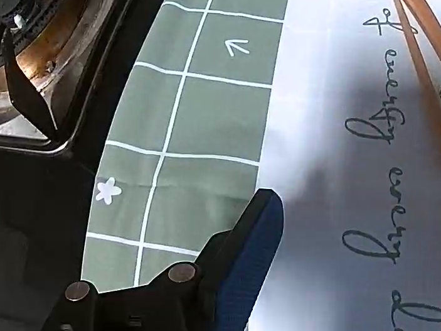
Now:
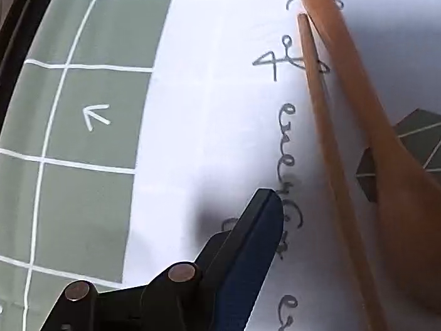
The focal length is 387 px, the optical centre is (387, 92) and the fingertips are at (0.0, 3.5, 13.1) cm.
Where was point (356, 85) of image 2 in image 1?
[439, 41]
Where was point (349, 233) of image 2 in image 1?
[438, 128]
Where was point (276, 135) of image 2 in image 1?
[384, 68]
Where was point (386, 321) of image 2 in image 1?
out of view
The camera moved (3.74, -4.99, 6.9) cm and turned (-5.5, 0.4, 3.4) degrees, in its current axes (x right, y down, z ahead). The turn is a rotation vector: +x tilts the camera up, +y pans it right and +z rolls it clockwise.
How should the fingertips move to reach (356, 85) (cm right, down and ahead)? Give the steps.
Match in image 1: (439, 41)
Lens distortion: small
With the camera's turn undone = (439, 41) rotated by (5.5, -0.4, -3.4) degrees = (433, 0)
Disparity in y = 0 - 85 = -85 px
Pixels from centre = 0 - 92 = -92 px
Depth = (focal length * move down - pixels from centre * move ahead) / disparity = (387 * (-4.99) - (-92) * 6.9) / (-85) = (-1931.13 - (-634.8)) / (-85) = -1296.33 / (-85) = 15.3 cm
Right of the camera = (x - centre x) * depth / focal length = (356 - 387) * 15.3 / 387 = -1.2 cm
Down from the camera = (y - centre y) * depth / focal length = (85 - 92) * 15.3 / 387 = -0.3 cm
From the fingertips = (right, down, depth) - fingertips = (-1.2, -0.3, 15.3) - (0.0, 3.5, 13.1) = (-1.2, -3.8, 2.2) cm
Would closing now pinch that exact spot? no
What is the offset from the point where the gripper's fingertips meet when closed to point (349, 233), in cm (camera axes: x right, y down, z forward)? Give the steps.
Match in image 1: (438, 128)
Lens distortion: small
With the camera's turn undone = (438, 128) rotated by (5.5, -0.4, -3.4) degrees = (436, 88)
Disparity in y = 88 - 233 = -145 px
Pixels from centre = 88 - 92 = -4 px
Depth = (focal length * move down - pixels from centre * move ahead) / disparity = (387 * (-4.99) - (-4) * 6.9) / (-145) = (-1931.13 - (-27.6)) / (-145) = -1903.53 / (-145) = 13.1 cm
Right of the camera ~ -1.4 cm
Down from the camera ~ 5.0 cm
From the fingertips = (right, down, depth) - fingertips = (-1.4, 5.0, 13.1) - (0.0, 3.5, 13.1) = (-1.4, 1.5, 0.0) cm
Would closing now pinch that exact spot? maybe
